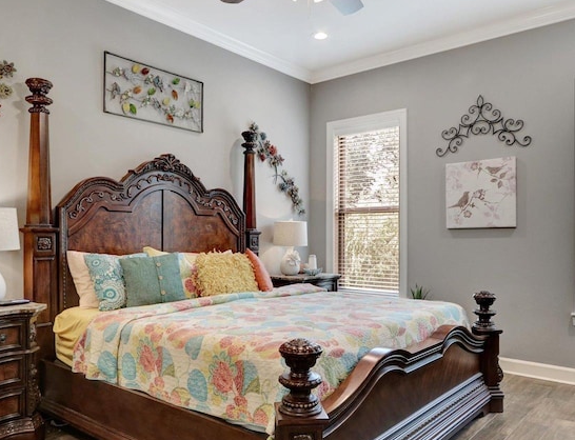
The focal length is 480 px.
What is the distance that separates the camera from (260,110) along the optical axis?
196 inches

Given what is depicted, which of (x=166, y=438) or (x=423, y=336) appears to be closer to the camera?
(x=166, y=438)

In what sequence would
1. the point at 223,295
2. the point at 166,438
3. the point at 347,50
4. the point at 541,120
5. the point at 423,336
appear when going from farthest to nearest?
the point at 347,50, the point at 541,120, the point at 223,295, the point at 423,336, the point at 166,438

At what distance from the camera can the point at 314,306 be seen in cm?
301

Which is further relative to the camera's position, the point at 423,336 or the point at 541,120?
the point at 541,120

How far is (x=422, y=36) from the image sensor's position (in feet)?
14.9

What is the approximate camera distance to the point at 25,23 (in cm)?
321

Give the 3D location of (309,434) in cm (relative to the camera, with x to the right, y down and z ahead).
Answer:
(7, 74, 164)

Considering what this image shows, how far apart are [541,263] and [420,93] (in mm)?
1978

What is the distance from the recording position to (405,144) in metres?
4.86

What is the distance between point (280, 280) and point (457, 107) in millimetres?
2340

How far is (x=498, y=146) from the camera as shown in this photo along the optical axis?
4.29 metres

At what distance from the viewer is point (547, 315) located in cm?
396

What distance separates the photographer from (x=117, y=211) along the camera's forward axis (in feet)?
11.7

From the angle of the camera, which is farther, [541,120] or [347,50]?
[347,50]

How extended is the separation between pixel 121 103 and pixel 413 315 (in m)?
2.68

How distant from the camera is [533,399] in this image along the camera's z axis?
3424 millimetres

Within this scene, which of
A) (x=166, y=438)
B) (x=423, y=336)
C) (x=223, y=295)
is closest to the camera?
(x=166, y=438)

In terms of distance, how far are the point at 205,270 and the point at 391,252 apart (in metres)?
2.27

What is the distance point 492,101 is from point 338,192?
6.04 feet

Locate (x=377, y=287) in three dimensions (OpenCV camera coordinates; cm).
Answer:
(95, 72, 502)

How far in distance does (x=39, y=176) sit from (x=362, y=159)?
326 cm

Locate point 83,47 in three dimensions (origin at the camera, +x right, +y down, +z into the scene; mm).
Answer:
(-1487, -1256, 3532)
